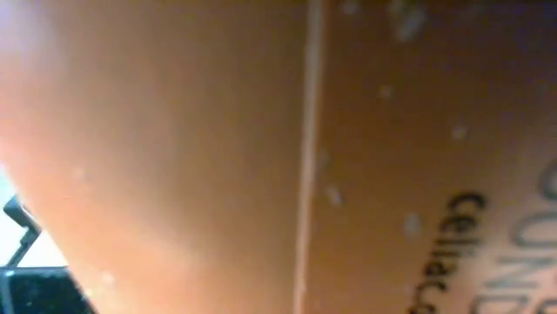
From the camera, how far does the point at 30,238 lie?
392 millimetres

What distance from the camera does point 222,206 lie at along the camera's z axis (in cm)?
4.4
